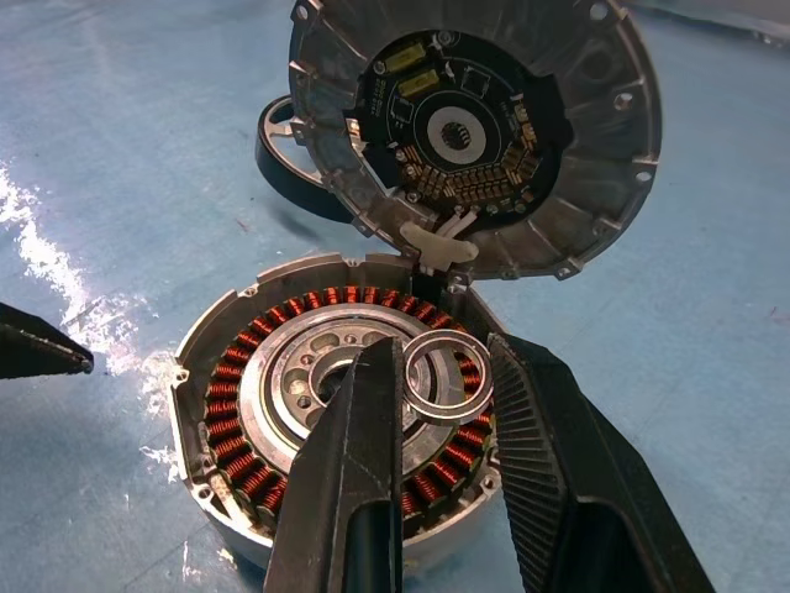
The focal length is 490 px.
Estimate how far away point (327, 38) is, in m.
0.121
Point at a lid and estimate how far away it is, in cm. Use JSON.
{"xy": [491, 147], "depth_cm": 12.8}
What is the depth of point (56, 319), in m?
0.194
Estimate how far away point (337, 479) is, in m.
0.062
